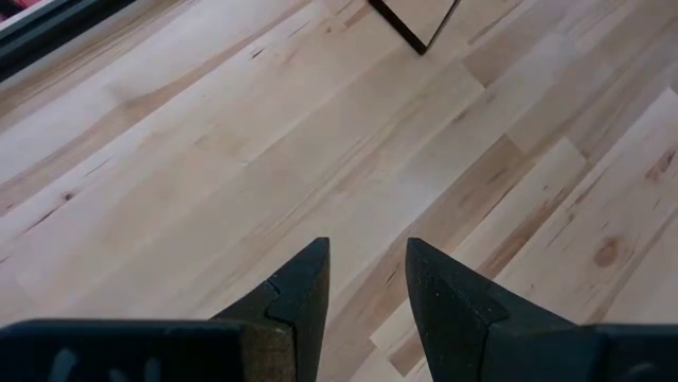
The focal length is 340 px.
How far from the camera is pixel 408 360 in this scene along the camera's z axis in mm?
288

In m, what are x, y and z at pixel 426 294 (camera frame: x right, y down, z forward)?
(0.021, 0.025, 0.086)

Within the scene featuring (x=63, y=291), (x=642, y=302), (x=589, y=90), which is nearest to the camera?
(x=63, y=291)

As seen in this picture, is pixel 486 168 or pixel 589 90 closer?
pixel 486 168

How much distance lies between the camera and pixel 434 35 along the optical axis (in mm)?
348

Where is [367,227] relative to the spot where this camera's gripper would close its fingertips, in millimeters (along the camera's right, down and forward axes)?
(13, 11, 194)

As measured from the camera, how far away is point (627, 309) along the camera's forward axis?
0.324 m

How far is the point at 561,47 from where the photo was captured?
36.9 cm

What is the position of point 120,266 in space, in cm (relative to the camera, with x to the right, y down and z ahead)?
(-17.6, 5.8, 27.0)

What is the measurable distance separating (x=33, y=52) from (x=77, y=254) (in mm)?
173

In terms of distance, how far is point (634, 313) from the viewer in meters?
0.324

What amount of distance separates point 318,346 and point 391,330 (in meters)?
0.227

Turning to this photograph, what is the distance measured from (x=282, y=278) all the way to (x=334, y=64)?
0.949 ft

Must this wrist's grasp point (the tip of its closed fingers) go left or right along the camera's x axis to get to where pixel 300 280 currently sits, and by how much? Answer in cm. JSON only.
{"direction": "left", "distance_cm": 1.9}

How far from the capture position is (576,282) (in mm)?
322

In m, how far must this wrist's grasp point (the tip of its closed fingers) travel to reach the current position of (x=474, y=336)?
0.048

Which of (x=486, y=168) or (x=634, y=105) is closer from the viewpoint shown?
(x=486, y=168)

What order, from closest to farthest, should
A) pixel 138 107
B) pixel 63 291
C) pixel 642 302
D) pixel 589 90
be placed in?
pixel 63 291
pixel 138 107
pixel 642 302
pixel 589 90

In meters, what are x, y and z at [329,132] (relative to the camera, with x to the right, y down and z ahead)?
(-0.010, -0.056, 0.314)

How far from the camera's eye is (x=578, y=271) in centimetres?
32.5

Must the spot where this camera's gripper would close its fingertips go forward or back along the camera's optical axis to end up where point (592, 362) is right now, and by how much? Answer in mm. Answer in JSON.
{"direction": "back", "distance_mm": 71}

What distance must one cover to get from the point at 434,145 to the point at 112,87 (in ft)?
0.959

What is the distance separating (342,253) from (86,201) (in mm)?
214

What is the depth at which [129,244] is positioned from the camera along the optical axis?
274 millimetres

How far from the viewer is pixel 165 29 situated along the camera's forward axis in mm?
309

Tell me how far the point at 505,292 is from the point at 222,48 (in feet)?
1.055

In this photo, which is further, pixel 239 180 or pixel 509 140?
pixel 509 140
